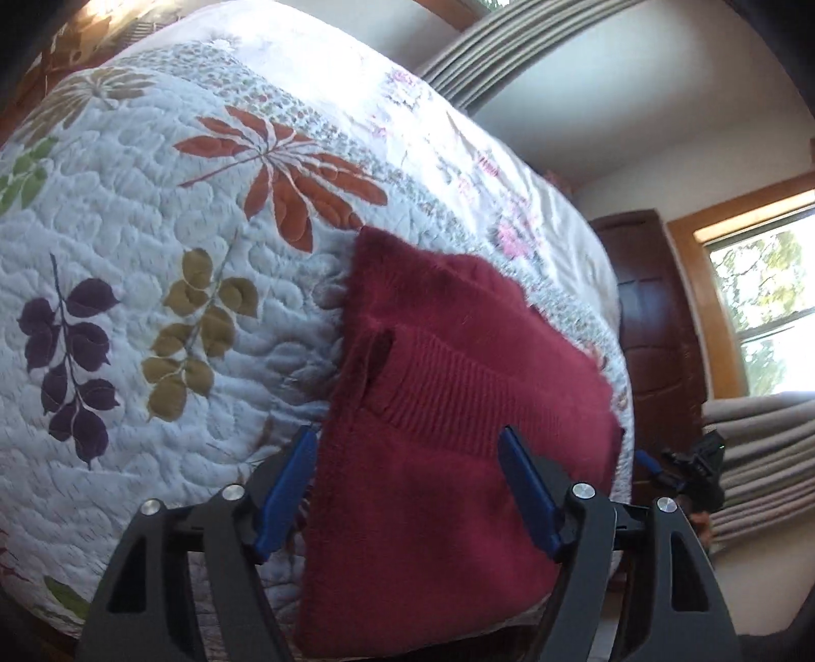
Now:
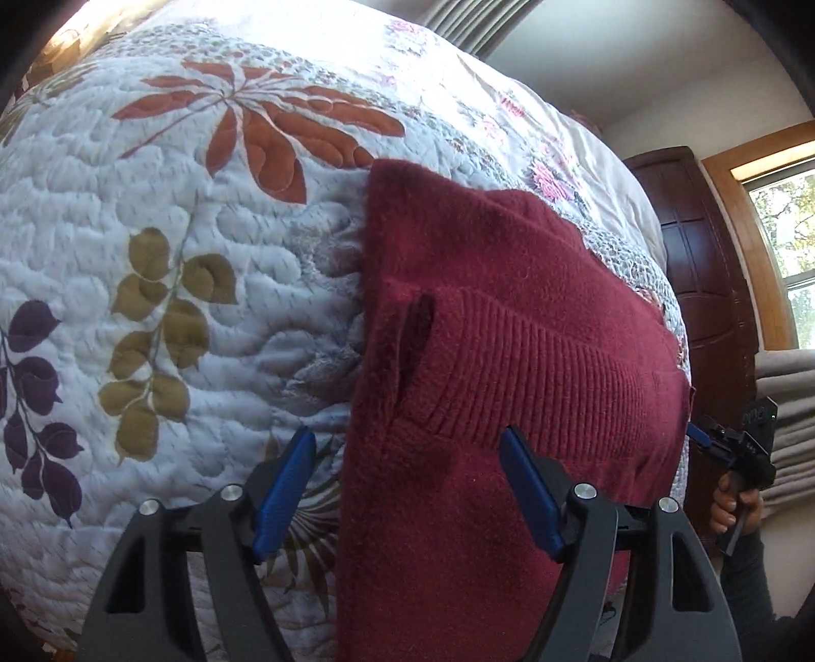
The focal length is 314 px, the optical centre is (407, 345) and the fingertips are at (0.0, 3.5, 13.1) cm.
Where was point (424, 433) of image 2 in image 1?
[379, 421]
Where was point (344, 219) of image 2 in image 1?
[336, 268]
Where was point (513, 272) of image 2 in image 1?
[454, 319]
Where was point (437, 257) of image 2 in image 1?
[399, 303]
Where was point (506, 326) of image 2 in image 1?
[444, 357]
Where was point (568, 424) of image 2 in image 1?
[485, 435]
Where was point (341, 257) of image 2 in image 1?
[331, 295]
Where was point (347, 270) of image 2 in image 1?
[334, 305]
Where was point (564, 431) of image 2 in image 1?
[482, 440]
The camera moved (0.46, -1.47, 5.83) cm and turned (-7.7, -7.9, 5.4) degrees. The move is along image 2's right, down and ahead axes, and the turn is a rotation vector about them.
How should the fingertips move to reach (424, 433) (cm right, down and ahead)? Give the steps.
Same point in image 1: (379, 421)
Lens distortion: small
Without the rotation = (379, 421) rotated by (7.7, 7.9, -5.4) degrees = (428, 378)
Parallax in y = 378 − 433 = -55 px
Pixels from centre = 378 − 345 = 33 px
Depth = (focal length × move down − pixels from centre × move ahead) ÷ parallax = (314 × (-1.47) − 33 × 5.83) ÷ (-55) = (-461.58 − 192.39) ÷ (-55) = -653.97 ÷ (-55) = 11.9 cm
Right of the camera = (x − centre x) × depth ÷ focal length = (424 − 407) × 11.9 ÷ 314 = 0.6 cm
Down from the camera = (y − centre y) × depth ÷ focal length = (433 − 345) × 11.9 ÷ 314 = 3.3 cm
From the fingertips = (right, down, depth) − fingertips = (0.6, 3.3, 11.9) − (0.0, 3.5, 13.1) = (0.6, -0.2, -1.2) cm
Would the fingertips close on that exact spot? yes
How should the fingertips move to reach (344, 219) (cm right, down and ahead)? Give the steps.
Same point in image 1: (336, 268)
Lens distortion: small
Without the rotation = (336, 268) rotated by (7.7, 7.9, -5.4) degrees = (369, 229)
Parallax in x = 369 − 344 = 25 px
Pixels from centre = 369 − 407 = -38 px
Depth = (focal length × move right − pixels from centre × move ahead) ÷ parallax = (314 × 0.46 − (-38) × 5.83) ÷ 25 = (144.44 − (-221.54)) ÷ 25 = 365.98 ÷ 25 = 14.6 cm
Right of the camera ≈ -3.2 cm
Down from the camera ≈ -6.4 cm
From the fingertips = (right, down, depth) − fingertips = (-3.2, -6.4, 14.6) − (0.0, 3.5, 13.1) = (-3.2, -9.9, 1.5) cm
Would the fingertips close on that exact spot? no
